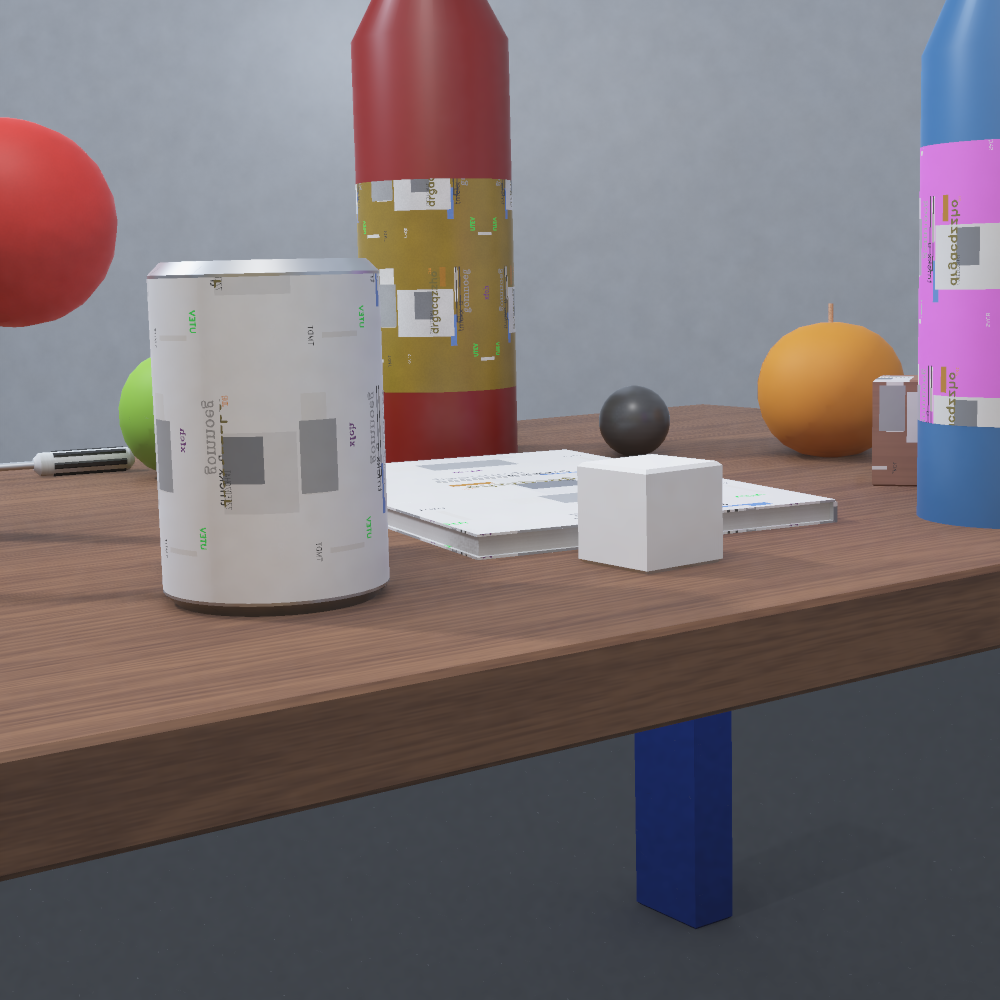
Looking through the camera, the cube at pixel [650, 513] is about 56.6 cm away.
The distance from the camera to the point at [475, 359] is 90.8 cm.
The straight-line distance between the point at [553, 414] and the point at [744, 198] is 69.4 cm.
Of the can at pixel [269, 434] and the point at [681, 791], the one nearer the lens is the can at pixel [269, 434].
The image puts the screwdriver at pixel [77, 461] at a depth of 90.1 cm.
